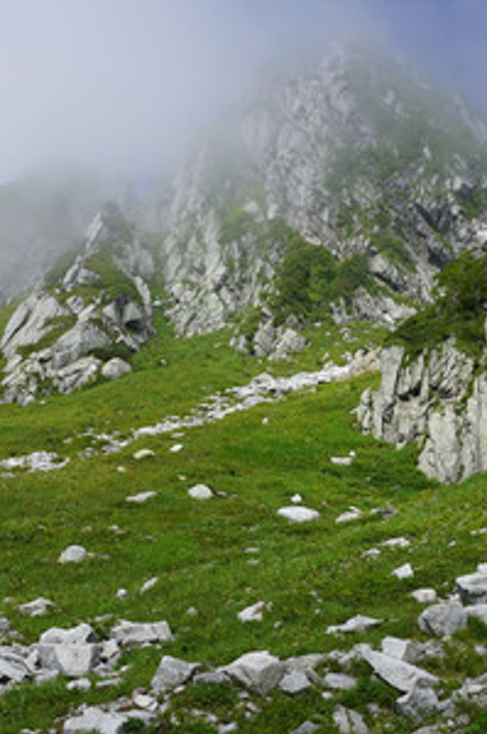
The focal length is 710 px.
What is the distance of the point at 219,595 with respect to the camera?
22908 mm

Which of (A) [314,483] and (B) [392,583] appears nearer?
(B) [392,583]

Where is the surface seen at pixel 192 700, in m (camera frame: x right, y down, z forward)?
(-1.02, 6.72, 14.49)

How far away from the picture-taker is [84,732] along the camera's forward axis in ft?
44.5

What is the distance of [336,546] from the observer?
89.5 feet

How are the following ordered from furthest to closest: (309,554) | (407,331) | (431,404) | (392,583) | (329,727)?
(407,331)
(431,404)
(309,554)
(392,583)
(329,727)

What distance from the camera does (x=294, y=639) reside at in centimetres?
1709

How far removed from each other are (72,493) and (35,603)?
65.8ft

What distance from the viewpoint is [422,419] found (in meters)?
52.6

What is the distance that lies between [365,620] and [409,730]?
4.85 meters

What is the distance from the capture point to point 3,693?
15859 mm

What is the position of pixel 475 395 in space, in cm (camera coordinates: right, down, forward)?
(1524, 195, 4685)

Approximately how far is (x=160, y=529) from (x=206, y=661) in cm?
1865

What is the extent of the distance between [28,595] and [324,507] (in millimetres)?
17731

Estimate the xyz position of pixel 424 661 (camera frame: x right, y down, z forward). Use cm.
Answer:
(375, 612, 1493)

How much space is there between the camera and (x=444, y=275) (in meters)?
70.0

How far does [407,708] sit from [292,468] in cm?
3709

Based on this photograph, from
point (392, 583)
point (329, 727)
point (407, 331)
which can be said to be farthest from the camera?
point (407, 331)

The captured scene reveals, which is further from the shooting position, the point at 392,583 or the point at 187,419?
the point at 187,419

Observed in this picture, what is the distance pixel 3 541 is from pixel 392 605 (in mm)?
22148

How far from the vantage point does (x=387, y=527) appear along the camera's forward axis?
28702mm

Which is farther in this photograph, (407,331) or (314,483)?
(407,331)

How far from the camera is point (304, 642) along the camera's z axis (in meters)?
16.7
